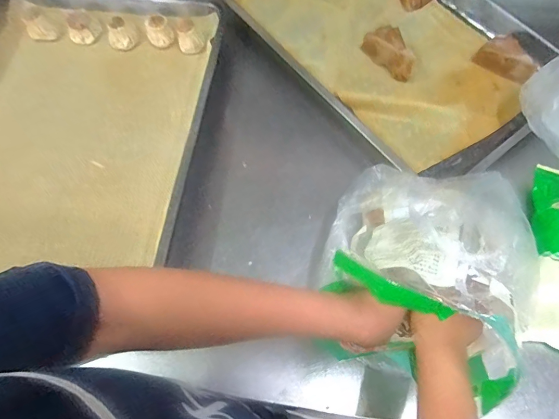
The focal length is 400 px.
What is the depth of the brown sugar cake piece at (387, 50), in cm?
71.4
